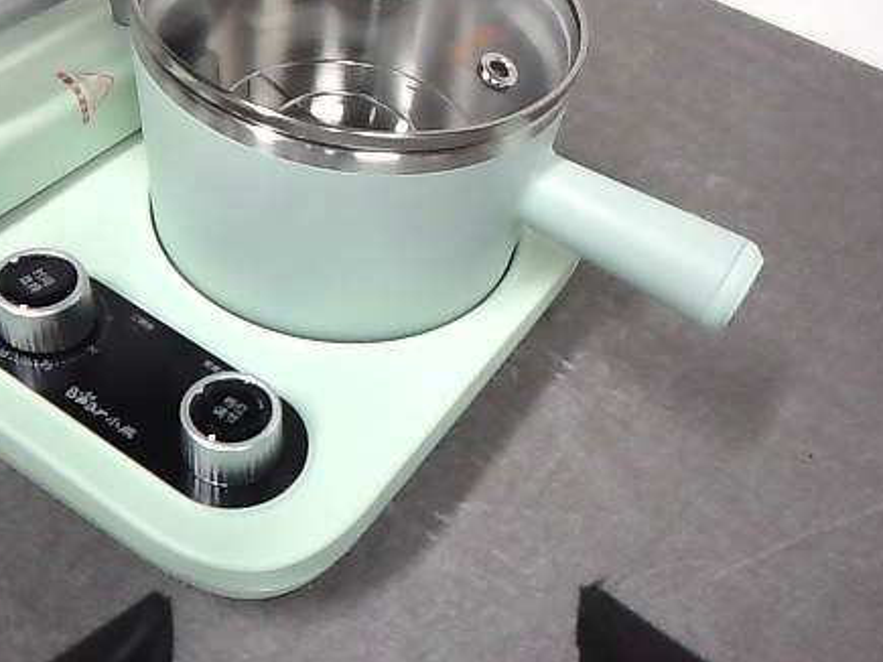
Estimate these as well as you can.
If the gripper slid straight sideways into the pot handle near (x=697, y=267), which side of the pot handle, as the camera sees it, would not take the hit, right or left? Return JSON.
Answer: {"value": "right"}
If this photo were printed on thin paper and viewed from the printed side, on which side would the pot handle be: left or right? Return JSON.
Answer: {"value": "right"}
